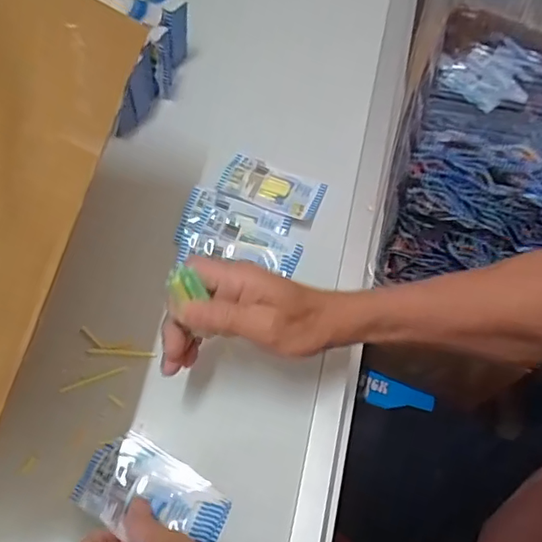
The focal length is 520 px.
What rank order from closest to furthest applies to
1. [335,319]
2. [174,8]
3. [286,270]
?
[335,319]
[286,270]
[174,8]

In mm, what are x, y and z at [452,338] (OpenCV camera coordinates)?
(137, 54, 401)

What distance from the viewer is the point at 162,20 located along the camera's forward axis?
1.873ft

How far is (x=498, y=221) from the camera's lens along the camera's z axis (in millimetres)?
629

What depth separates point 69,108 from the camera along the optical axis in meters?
0.346

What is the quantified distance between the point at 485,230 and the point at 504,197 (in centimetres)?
4.7

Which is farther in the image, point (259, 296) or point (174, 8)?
point (174, 8)

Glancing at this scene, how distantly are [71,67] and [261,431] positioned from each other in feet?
1.015

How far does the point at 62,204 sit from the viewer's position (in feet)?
1.038

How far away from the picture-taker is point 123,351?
1.488 ft

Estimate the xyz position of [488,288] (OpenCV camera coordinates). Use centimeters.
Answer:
(15.9, 1.5, 39.4)

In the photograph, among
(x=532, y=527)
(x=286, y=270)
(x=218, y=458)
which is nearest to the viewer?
(x=532, y=527)

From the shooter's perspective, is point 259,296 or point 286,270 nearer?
point 259,296

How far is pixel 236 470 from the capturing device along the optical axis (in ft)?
1.391

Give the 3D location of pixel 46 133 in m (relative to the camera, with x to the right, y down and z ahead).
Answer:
(-0.141, -0.084, 0.332)

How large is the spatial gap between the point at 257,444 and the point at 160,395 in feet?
0.307

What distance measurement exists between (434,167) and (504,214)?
0.314 feet

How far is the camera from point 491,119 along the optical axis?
2.496 ft

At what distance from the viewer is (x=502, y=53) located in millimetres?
786

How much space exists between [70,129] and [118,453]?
0.244m

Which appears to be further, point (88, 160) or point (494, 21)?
point (494, 21)

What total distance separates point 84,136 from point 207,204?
7.77 inches

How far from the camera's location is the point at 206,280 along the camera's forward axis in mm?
371
